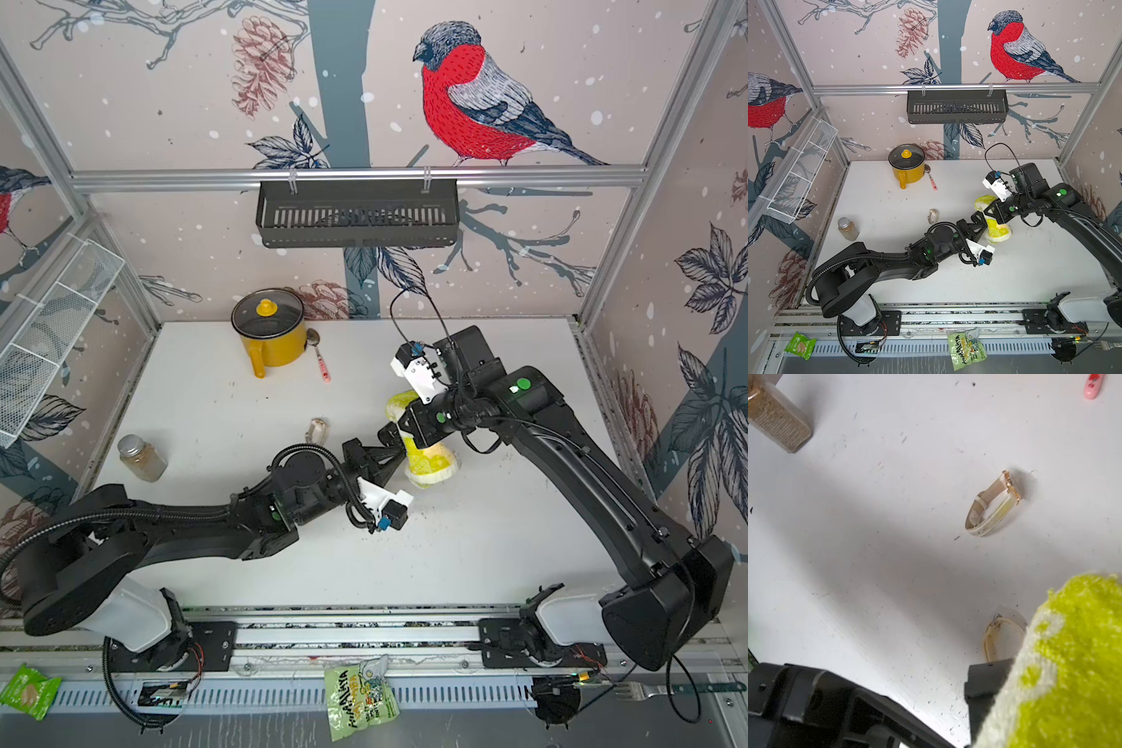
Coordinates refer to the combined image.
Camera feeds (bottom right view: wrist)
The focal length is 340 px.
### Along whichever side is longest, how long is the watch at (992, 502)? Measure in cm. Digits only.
7.0

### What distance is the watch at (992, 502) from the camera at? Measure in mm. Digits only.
383

